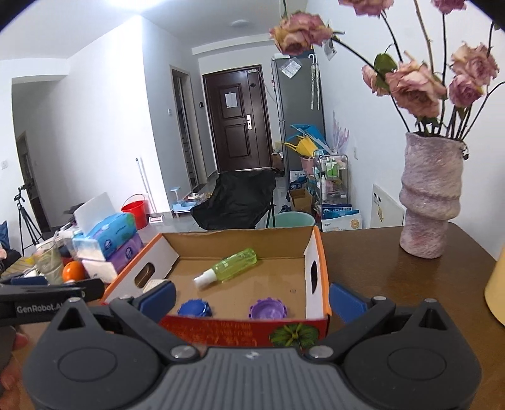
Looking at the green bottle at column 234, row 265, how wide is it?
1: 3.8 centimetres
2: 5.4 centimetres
1: 3.8 centimetres
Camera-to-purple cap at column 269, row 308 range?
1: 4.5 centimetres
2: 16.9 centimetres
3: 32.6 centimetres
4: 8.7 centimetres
3: 32.6 centimetres
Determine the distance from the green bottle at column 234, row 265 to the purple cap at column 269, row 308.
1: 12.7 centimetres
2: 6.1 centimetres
1: 12.7 centimetres
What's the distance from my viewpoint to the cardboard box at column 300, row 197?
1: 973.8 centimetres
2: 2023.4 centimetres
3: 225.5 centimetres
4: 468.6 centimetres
3: 225.5 centimetres
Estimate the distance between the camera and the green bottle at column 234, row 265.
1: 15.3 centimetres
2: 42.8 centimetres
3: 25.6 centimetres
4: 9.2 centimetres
2: 42.8 centimetres
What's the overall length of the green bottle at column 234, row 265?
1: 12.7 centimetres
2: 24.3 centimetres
1: 12.7 centimetres
